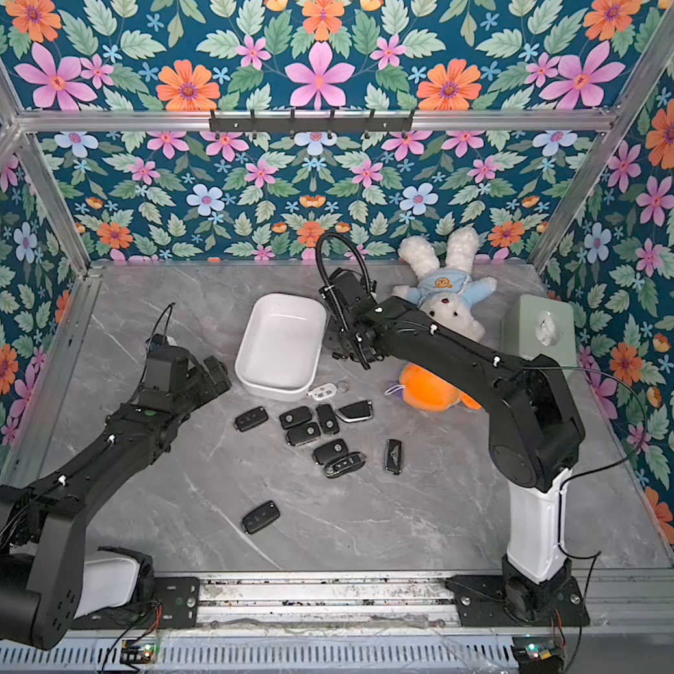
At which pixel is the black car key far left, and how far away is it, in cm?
(244, 421), 94.1 cm
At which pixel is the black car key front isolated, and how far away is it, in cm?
(264, 515), 82.7 cm
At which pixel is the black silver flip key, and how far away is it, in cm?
(352, 413), 95.8 cm
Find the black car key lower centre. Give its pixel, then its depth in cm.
(327, 452), 90.7 cm
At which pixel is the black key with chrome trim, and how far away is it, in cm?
(343, 466), 87.5 cm
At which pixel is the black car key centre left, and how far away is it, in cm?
(301, 414), 95.1 cm
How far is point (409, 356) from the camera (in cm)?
64.2
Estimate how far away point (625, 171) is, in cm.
95.4
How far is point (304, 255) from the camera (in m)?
1.243
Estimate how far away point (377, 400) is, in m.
0.980
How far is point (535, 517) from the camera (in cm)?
58.0
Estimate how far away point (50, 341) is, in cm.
113.2
